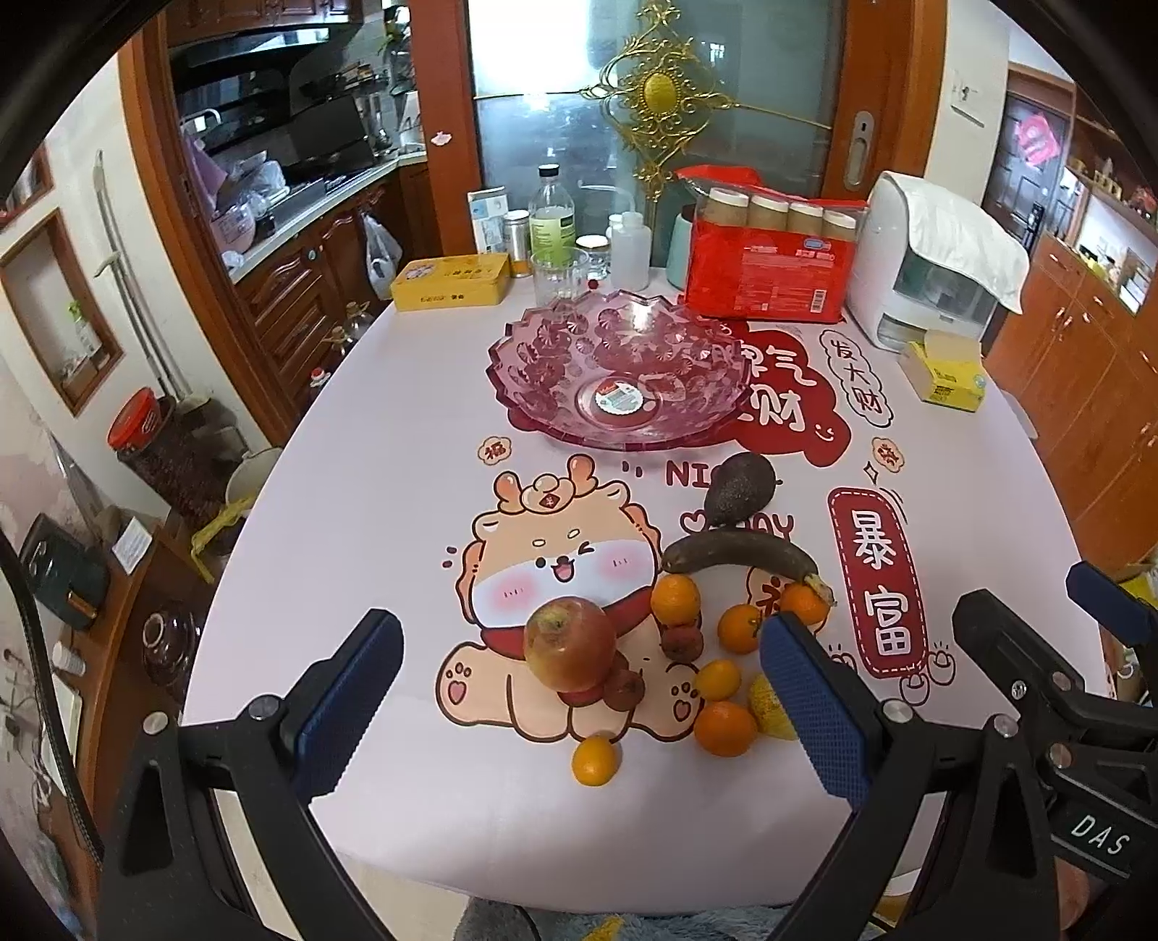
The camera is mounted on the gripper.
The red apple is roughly 0.064 metres across.
